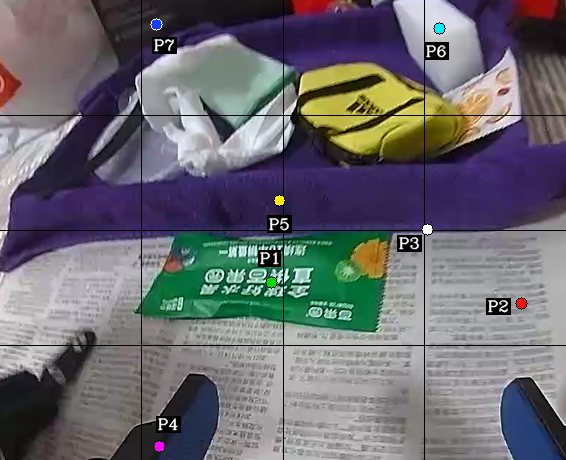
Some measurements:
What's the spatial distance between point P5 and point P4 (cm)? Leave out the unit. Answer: 15.0
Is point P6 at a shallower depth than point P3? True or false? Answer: False
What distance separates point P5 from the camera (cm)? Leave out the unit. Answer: 21.7
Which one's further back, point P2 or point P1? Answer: point P1
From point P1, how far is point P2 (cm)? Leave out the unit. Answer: 11.6
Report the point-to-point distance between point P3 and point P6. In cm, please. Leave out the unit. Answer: 13.0
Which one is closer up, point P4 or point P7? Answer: point P4
